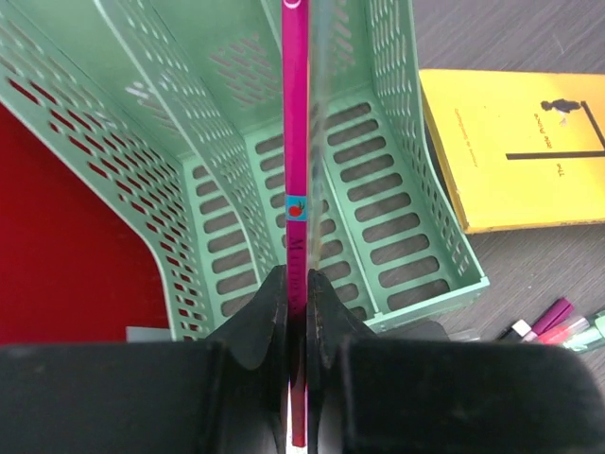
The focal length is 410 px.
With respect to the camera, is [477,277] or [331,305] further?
[477,277]

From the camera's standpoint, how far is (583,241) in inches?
14.44

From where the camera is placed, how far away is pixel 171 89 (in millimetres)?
281

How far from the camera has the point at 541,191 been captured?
12.38 inches

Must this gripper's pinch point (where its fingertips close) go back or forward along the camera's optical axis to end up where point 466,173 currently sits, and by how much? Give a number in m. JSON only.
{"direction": "forward", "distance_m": 0.162}

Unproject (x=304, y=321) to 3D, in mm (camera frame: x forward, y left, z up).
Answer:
(114, -1, -26)

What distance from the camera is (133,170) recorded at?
36.2 cm

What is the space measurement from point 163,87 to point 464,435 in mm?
277

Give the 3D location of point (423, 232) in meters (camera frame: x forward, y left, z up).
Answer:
(0.397, -0.117, -0.005)

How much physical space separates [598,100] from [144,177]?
430 millimetres

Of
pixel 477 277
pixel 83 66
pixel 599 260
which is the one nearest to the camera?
pixel 477 277

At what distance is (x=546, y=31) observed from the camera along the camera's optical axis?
1.458 feet

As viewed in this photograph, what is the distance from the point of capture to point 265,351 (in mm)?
75

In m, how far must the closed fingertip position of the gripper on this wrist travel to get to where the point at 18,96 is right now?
0.223

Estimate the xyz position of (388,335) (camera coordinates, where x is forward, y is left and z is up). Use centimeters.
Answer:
(36.1, -7.7, -9.6)

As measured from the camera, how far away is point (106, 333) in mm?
314

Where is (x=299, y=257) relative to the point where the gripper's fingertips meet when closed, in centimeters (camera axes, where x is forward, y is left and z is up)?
(-4.3, -0.2, 1.1)

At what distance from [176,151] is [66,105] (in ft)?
0.565

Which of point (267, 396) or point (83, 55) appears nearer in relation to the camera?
point (267, 396)

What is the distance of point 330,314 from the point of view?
9.9 centimetres

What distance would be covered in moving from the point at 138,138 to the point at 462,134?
29.8 centimetres

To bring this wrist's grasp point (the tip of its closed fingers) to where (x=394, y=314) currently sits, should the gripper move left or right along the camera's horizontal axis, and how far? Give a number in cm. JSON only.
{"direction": "right", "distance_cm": 7.0}

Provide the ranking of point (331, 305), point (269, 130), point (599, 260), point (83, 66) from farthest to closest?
point (269, 130), point (599, 260), point (83, 66), point (331, 305)

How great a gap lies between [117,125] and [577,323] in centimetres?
42.5

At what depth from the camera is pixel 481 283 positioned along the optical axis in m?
0.292

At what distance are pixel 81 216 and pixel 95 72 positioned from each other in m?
0.121

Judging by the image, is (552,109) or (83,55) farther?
(552,109)
